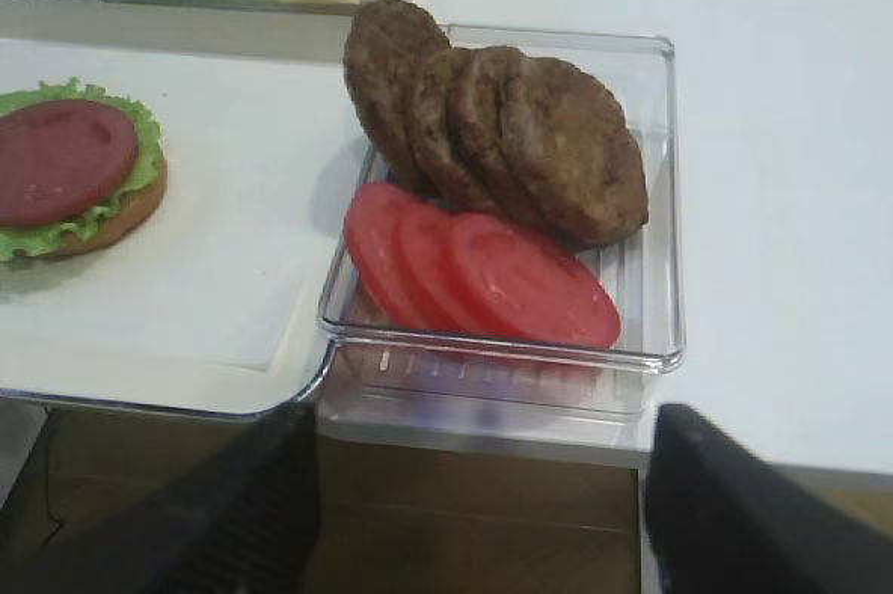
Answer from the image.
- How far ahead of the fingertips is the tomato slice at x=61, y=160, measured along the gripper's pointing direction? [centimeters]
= 23
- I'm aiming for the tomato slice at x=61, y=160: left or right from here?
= left
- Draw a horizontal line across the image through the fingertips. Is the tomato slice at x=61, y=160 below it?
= no
